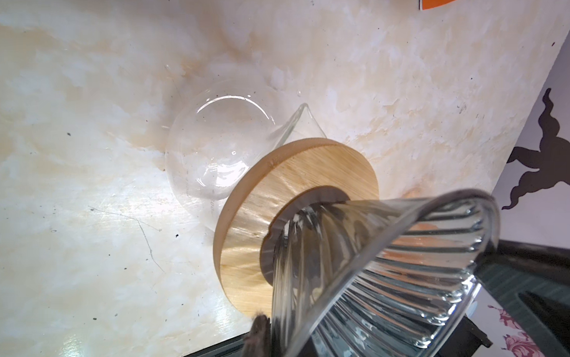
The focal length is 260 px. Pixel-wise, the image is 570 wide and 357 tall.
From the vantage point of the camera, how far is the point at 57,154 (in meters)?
0.165

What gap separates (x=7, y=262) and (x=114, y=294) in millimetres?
77

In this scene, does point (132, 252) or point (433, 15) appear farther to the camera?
point (433, 15)

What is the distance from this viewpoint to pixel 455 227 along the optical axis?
0.112 metres

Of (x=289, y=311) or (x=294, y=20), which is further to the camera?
(x=294, y=20)

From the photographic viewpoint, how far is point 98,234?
0.196 meters

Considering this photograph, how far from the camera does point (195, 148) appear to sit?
0.211 meters

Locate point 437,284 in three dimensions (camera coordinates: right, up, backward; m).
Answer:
(0.075, -0.049, -0.129)

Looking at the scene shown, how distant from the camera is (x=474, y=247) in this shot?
113 millimetres

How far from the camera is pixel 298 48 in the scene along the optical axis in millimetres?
227

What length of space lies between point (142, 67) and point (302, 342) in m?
0.184

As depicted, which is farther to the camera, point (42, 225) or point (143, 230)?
point (143, 230)

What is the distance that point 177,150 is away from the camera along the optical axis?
0.204m

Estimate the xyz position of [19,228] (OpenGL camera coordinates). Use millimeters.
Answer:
(-182, -32, -168)

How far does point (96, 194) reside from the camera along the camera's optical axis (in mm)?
186

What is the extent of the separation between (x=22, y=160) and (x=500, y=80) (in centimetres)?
59.0

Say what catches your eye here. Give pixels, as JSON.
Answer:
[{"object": "clear carafe", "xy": [218, 152]}]

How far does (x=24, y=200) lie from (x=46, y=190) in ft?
0.044
